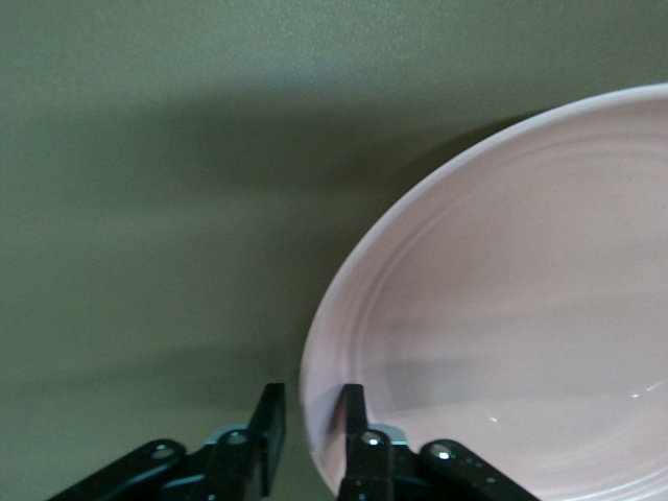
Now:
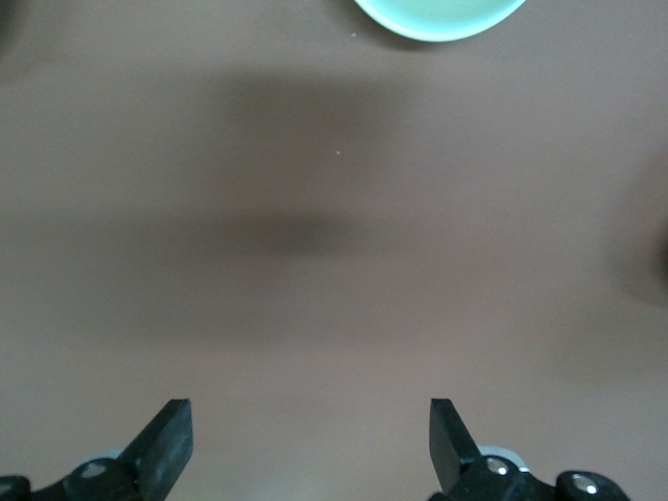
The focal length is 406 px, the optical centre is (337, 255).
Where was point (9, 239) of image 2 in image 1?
[5, 304]
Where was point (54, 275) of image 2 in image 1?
[113, 367]
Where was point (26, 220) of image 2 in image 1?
[29, 252]
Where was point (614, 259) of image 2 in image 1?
out of view
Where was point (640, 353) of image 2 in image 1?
out of view
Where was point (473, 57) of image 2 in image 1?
out of view
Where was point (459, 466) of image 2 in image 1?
on the gripper
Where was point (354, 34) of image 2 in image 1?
out of view
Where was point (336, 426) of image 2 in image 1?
out of view
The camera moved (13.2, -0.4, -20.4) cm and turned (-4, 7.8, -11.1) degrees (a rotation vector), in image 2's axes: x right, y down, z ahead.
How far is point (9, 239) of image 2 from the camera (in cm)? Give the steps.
Match in image 1: (5, 304)
Lens distortion: small
Without the rotation = (5, 304) rotated by (4, -7.8, 11.1) degrees = (-100, 201)
Parallax in x = -100 - 9 = -109 px
Pixels from centre = -100 - 337 = -437 px
Depth = (focal length · move right - pixels from centre · move ahead) / parallax = (406 · 13.2 - (-437) · (-20.4)) / (-109) = (5359.2 - 8914.8) / (-109) = -3555.6 / (-109) = 32.6 cm
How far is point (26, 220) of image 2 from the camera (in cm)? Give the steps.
Match in image 1: (29, 252)
Lens distortion: small
Without the rotation = (29, 252) rotated by (4, -7.8, 11.1) degrees = (-61, 148)
Parallax in x = -61 - 26 = -87 px
Pixels from centre = -61 - 337 = -398 px
Depth = (focal length · move right - pixels from centre · move ahead) / parallax = (406 · 13.2 - (-398) · (-20.4)) / (-87) = (5359.2 - 8119.2) / (-87) = -2760 / (-87) = 31.7 cm
